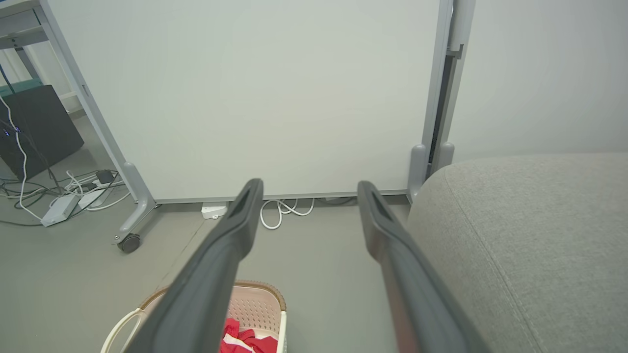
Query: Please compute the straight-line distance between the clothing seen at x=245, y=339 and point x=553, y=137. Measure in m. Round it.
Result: 0.95 metres
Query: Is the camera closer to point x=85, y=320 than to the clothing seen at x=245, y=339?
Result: No
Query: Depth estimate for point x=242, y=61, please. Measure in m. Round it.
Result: 0.61 metres
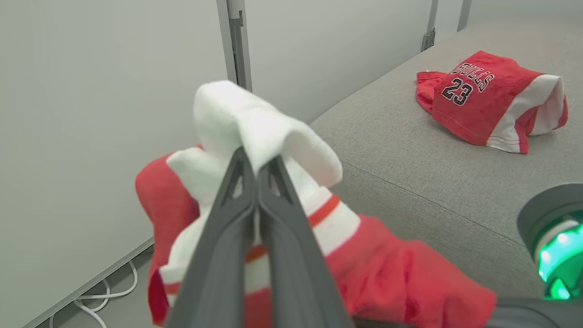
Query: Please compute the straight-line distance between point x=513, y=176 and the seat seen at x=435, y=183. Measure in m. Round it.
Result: 0.09 metres
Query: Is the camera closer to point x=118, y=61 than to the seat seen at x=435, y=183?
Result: No
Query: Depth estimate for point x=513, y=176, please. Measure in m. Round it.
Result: 0.42 metres
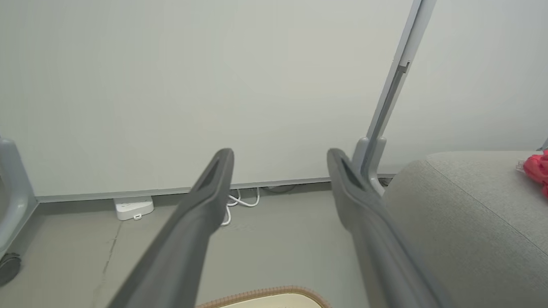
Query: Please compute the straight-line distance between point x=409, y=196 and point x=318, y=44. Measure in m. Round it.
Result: 0.43 metres
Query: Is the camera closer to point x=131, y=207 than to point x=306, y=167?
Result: Yes
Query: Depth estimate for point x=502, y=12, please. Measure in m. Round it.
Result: 0.69 metres
